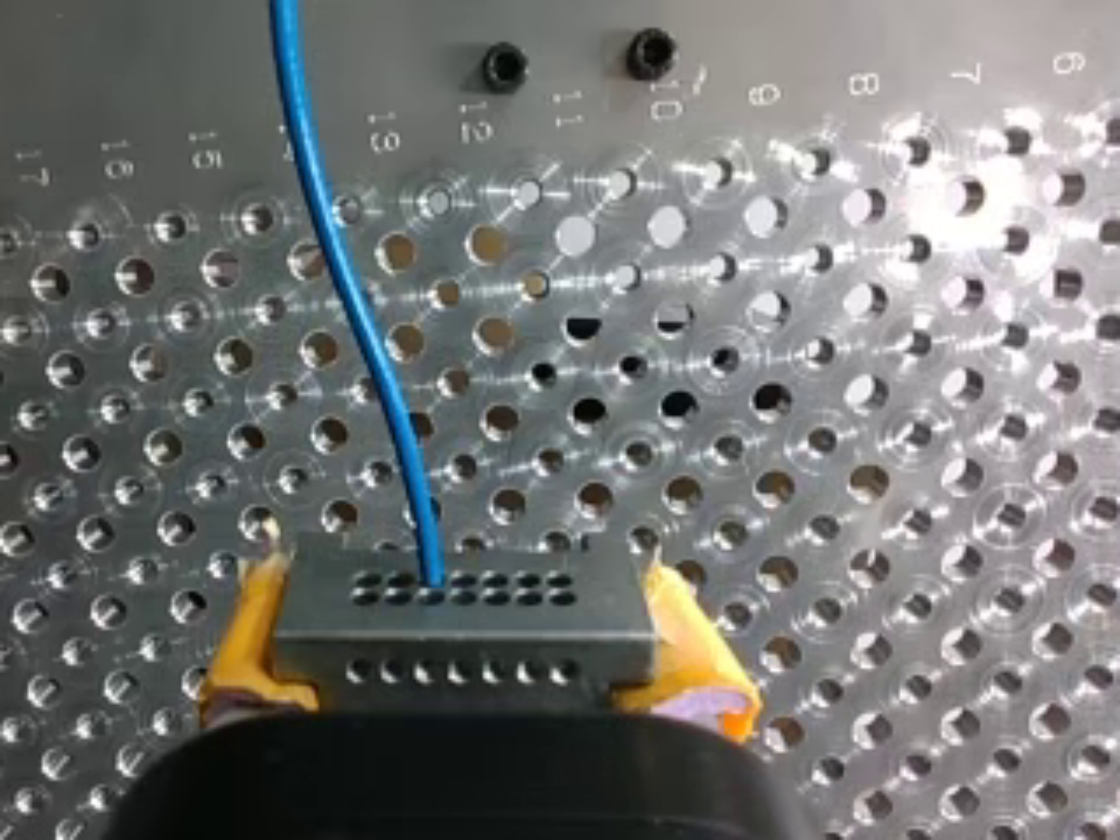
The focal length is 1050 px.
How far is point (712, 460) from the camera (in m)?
0.238
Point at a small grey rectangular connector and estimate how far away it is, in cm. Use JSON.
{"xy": [530, 638], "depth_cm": 11.0}
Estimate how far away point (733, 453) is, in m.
0.239
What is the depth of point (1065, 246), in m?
0.221
